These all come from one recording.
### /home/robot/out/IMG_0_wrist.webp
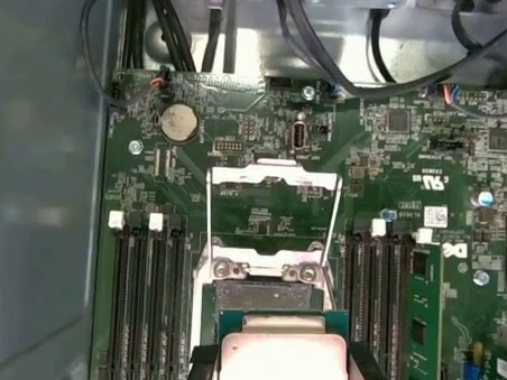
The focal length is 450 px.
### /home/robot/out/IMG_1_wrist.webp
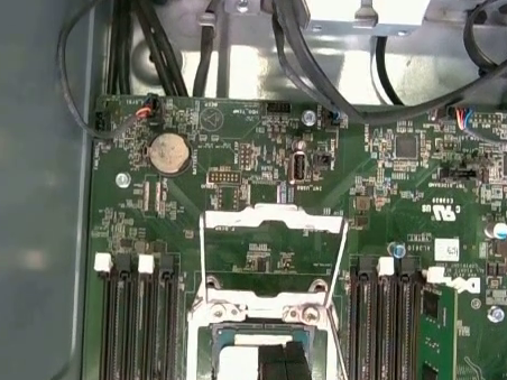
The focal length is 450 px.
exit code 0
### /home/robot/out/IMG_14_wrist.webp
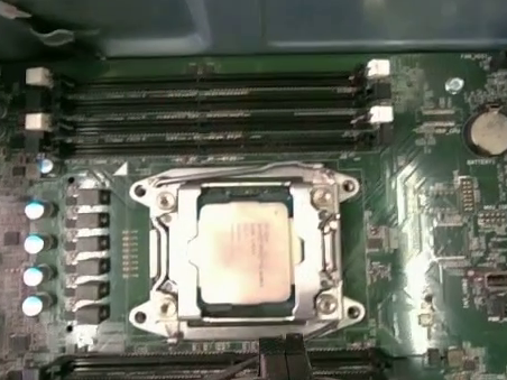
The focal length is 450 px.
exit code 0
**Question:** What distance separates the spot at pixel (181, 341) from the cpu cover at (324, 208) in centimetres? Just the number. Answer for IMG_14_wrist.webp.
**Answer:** 8.5

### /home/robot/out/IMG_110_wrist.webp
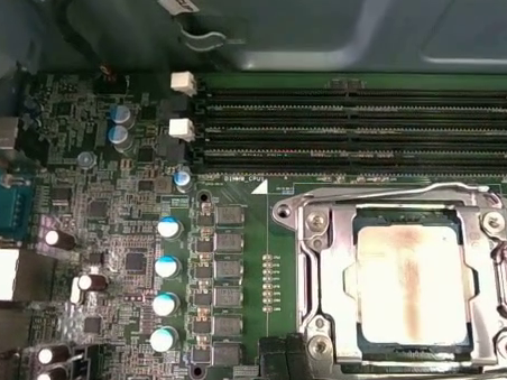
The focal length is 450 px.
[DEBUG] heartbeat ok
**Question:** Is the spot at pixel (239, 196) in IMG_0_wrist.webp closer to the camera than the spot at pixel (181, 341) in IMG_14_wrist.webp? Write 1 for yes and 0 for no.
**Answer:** 0

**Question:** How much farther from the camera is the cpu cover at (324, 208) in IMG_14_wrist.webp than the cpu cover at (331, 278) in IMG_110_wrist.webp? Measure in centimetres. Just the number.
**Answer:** 2.9

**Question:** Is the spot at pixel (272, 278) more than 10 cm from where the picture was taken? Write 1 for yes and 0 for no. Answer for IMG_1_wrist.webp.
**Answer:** 1

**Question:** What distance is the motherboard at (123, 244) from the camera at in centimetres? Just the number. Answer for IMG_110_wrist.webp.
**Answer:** 17.7

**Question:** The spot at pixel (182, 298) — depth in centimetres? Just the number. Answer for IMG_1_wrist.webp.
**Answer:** 22.6

